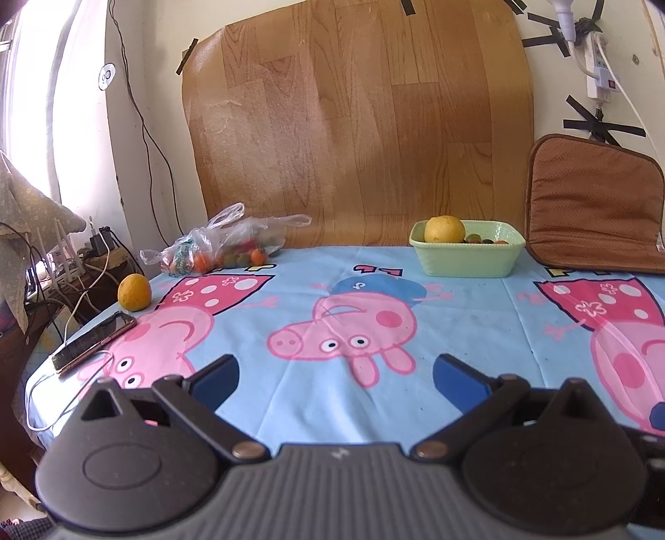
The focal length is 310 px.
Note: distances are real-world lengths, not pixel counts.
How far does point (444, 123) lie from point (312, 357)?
46.5 centimetres

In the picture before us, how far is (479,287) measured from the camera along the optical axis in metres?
0.382

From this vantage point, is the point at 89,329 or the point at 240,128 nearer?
the point at 89,329

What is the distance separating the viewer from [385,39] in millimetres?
440

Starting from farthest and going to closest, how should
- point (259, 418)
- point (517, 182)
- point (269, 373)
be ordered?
point (517, 182) → point (269, 373) → point (259, 418)

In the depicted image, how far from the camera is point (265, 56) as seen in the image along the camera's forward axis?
51.1cm

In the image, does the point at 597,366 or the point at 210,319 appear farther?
the point at 210,319

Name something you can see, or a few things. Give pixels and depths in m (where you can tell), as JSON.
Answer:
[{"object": "tablecloth", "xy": [470, 332], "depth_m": 0.298}, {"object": "wood-pattern sheet", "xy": [358, 125], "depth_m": 0.540}, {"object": "brown cushion", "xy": [590, 204], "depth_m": 0.452}, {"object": "yellow citrus fruit", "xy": [444, 229], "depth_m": 0.431}, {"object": "white cable", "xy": [27, 408]}, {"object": "phone", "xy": [94, 341], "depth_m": 0.352}]

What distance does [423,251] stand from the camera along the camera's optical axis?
0.416m

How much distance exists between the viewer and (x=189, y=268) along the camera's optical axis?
55.2cm

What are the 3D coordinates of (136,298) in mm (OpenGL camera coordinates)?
(-335, -22, -430)

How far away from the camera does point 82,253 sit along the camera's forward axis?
608 millimetres

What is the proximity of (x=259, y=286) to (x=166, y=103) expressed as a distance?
59.9 centimetres

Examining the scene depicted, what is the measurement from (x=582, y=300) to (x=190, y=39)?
96.1 cm

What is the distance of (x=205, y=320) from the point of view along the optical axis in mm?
388

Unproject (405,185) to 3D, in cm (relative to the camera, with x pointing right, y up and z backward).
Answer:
(12.7, 19.6, -57.9)

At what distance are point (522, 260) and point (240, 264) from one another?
0.508 meters

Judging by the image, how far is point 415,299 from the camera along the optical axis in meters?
0.374
